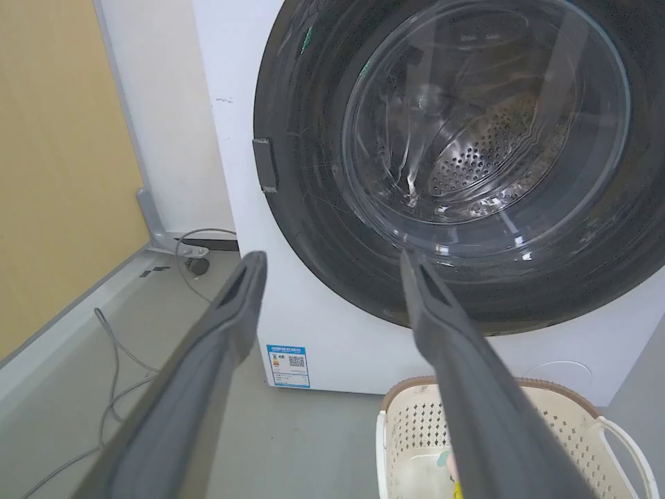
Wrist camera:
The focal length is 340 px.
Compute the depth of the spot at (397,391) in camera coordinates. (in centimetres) 49.0 cm.
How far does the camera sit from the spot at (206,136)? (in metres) 1.012 m.
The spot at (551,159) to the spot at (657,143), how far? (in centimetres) 11.0 cm.
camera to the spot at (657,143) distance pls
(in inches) 12.5 in.
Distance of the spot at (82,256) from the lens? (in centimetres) 89.1 cm.
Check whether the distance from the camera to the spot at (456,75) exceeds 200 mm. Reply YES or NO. YES.
